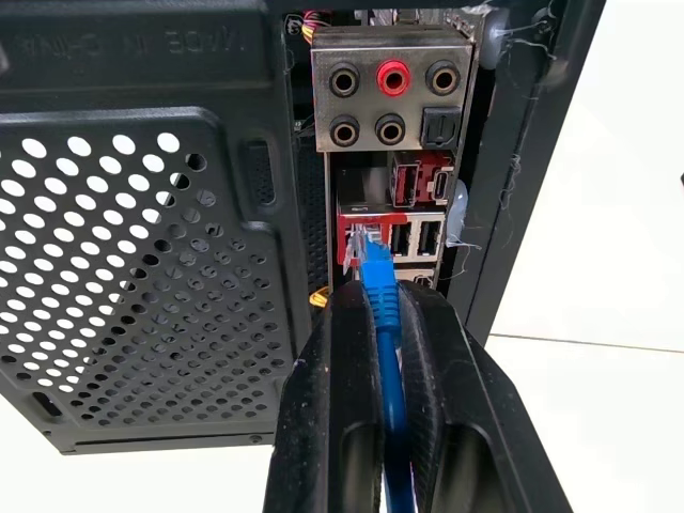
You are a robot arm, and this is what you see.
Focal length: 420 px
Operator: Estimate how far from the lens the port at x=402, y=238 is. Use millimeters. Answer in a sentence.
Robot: I'd estimate 131 millimeters.
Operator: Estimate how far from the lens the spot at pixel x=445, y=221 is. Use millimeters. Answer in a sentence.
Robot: I'd estimate 126 millimeters.
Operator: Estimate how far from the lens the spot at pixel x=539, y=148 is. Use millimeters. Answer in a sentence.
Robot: I'd estimate 111 millimeters.
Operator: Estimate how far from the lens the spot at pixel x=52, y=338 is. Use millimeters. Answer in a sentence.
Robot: I'd estimate 144 millimeters.
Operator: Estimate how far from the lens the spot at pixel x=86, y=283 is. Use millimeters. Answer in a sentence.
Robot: I'd estimate 129 millimeters.
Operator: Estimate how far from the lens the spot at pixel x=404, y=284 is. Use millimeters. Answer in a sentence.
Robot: I'd estimate 91 millimeters.
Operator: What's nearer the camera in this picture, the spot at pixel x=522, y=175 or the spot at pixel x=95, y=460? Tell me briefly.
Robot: Should be the spot at pixel x=522, y=175.
